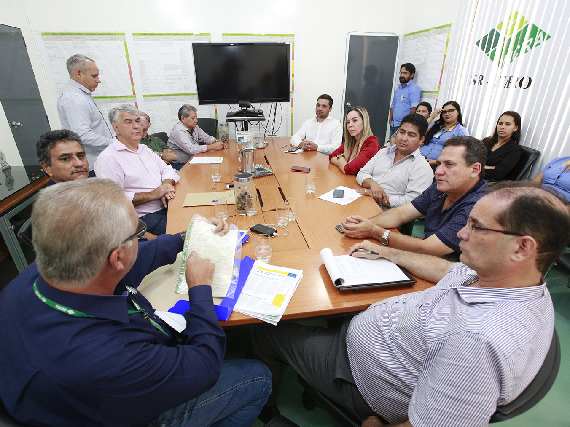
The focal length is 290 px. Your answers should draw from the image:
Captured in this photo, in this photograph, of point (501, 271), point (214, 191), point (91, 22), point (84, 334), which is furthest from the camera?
point (91, 22)

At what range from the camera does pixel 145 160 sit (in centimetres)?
263

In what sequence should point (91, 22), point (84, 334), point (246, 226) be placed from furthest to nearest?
point (91, 22) → point (246, 226) → point (84, 334)

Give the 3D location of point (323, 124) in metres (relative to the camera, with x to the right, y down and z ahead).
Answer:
(0.58, -1.32, 4.36)

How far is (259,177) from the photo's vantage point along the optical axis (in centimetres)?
284

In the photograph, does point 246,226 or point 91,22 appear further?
point 91,22

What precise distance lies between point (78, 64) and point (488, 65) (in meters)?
4.81

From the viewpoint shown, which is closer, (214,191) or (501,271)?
(501,271)

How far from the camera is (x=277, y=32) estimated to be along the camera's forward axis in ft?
16.0

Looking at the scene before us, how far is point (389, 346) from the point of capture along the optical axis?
1076 mm

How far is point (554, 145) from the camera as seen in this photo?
2928mm

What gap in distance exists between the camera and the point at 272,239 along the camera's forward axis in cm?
173

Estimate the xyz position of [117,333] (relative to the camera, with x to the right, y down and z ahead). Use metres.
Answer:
(-0.46, 0.33, 0.80)

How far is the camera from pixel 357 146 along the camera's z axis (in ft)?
10.7

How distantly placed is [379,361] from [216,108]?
504 centimetres

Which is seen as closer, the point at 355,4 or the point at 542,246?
the point at 542,246

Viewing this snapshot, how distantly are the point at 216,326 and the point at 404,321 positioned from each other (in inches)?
26.6

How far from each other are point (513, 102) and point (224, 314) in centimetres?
401

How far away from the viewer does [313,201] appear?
228 cm

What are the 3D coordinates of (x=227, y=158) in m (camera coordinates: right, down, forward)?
(-0.70, -0.66, 3.51)

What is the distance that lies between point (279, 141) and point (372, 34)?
2.68m

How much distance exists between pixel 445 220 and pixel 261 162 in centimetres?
216

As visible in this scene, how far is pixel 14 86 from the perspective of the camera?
3.56 m
